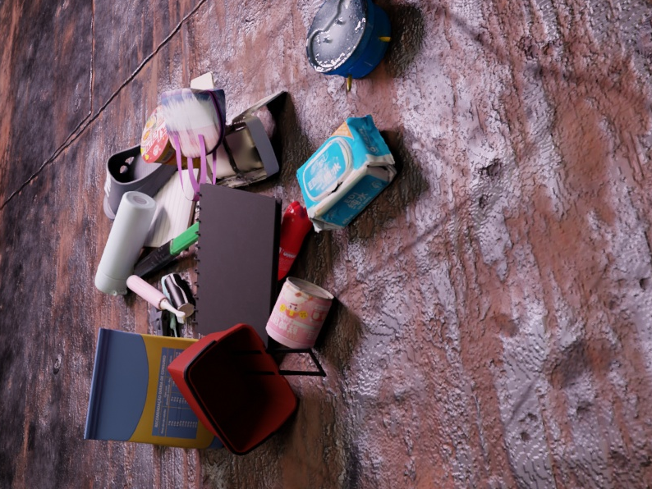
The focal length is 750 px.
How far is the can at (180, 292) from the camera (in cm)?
126.5
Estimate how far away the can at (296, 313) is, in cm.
97.4
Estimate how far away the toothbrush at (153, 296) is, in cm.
127.3
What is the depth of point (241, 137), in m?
1.13
